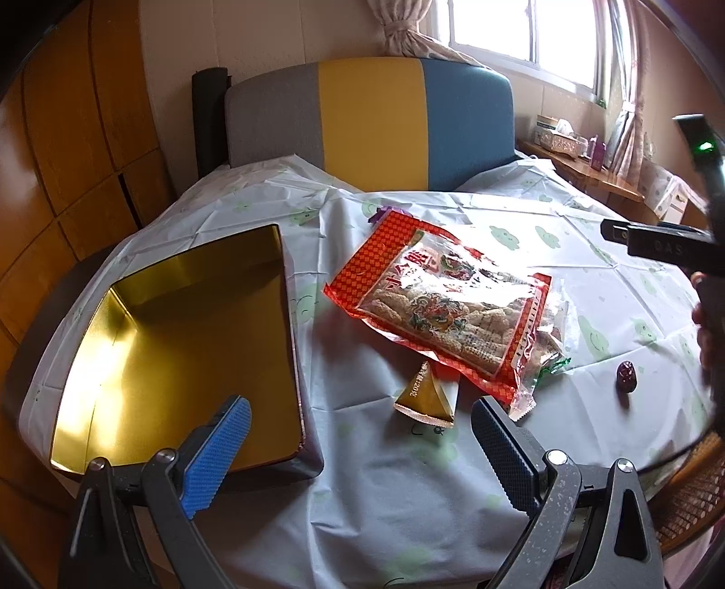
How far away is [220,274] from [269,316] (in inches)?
4.66

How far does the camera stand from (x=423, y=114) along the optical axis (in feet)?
2.553

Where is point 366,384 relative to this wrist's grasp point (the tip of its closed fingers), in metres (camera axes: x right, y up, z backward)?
(0.005, -0.019, -0.084)

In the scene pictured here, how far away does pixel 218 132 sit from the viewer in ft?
2.752

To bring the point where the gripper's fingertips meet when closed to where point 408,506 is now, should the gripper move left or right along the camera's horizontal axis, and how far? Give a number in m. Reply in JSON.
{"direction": "right", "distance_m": 0.032}

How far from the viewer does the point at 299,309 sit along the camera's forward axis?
0.280 meters

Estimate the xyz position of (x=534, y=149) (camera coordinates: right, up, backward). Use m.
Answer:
(0.775, 0.745, -0.894)

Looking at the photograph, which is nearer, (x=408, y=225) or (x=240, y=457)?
(x=240, y=457)

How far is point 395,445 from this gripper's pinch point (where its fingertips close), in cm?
7.8

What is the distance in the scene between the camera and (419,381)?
19.8 centimetres

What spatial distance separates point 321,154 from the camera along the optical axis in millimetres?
868

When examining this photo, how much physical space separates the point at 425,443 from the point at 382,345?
0.091 meters

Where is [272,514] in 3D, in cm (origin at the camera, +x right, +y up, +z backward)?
(-6.1, -13.6, -15.0)

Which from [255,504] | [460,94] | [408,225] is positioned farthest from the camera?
[460,94]

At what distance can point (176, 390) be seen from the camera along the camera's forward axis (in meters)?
0.220

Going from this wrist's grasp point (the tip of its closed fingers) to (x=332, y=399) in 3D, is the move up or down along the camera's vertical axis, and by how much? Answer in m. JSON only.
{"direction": "down", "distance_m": 0.031}

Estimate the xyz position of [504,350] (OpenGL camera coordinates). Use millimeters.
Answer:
(114, -27, -200)

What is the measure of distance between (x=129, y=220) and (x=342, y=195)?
1.064m

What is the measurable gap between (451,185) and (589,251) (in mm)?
685

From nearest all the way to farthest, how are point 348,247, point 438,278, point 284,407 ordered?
point 284,407 < point 438,278 < point 348,247

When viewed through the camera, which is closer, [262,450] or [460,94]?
[262,450]

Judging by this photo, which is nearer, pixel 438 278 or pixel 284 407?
pixel 284 407

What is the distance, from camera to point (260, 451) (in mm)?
183

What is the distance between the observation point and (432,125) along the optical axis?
0.799 metres

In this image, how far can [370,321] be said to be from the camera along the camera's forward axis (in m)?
0.239

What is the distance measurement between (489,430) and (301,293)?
9.63 inches

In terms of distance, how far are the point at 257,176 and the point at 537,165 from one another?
0.945 m
